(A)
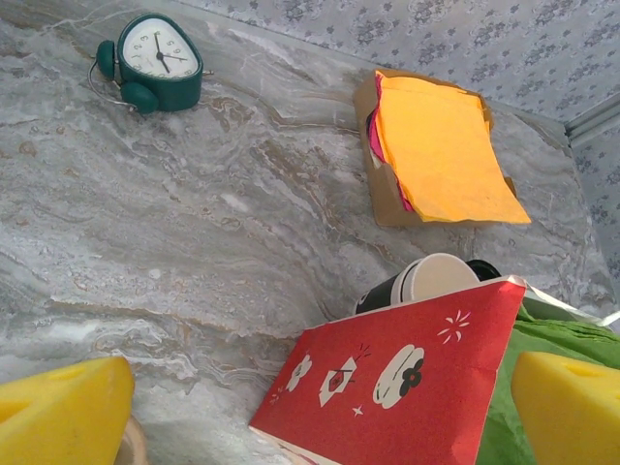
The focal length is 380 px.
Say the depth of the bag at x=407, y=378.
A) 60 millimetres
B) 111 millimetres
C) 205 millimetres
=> C
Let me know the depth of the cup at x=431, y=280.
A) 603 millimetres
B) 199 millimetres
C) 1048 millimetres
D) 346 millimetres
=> D
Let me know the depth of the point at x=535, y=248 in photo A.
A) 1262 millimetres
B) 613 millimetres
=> B
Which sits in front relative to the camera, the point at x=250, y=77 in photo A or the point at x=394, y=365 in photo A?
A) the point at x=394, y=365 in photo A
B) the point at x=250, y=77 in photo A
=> A
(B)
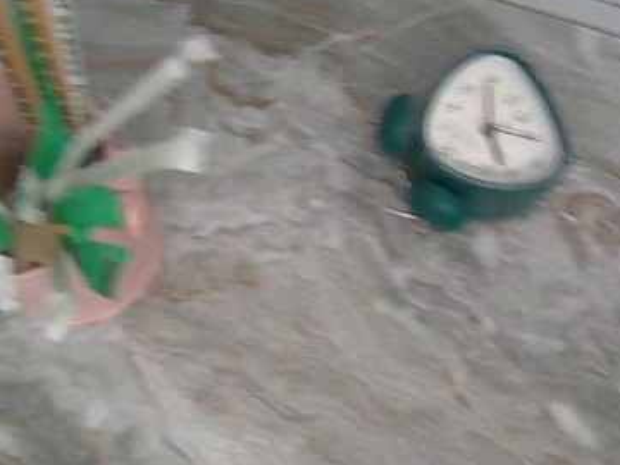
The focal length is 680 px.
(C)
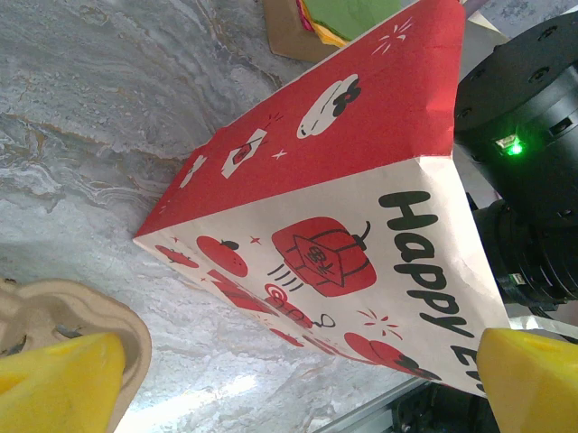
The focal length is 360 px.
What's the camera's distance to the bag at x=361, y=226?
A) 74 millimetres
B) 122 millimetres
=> B
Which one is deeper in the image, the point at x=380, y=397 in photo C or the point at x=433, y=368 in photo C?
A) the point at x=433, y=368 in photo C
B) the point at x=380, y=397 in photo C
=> B
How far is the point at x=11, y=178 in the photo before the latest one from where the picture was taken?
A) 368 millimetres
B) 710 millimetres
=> A
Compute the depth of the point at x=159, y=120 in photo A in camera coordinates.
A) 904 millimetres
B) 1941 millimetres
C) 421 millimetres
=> C
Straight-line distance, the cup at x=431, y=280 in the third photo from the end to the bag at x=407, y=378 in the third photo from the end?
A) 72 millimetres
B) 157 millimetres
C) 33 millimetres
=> B
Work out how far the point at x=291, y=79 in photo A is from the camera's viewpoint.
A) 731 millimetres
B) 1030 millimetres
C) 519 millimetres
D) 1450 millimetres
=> C
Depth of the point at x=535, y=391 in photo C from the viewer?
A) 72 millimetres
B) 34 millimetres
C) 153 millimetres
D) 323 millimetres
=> A
